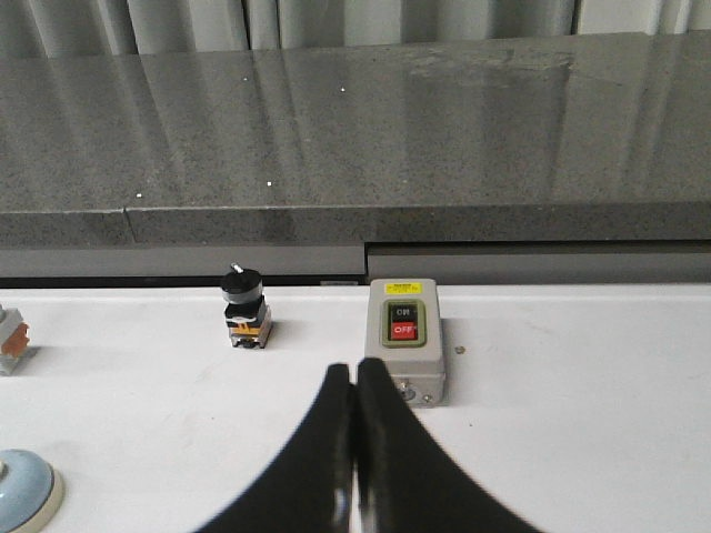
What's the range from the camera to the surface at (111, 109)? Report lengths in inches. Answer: ~30.3 in
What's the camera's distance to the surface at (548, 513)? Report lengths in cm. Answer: ~34.2 cm
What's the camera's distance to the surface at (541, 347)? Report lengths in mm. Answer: ~462 mm
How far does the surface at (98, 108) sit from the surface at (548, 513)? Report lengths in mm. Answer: ~744 mm
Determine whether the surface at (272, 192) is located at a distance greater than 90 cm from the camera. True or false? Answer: false
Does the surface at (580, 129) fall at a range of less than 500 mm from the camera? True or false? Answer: false
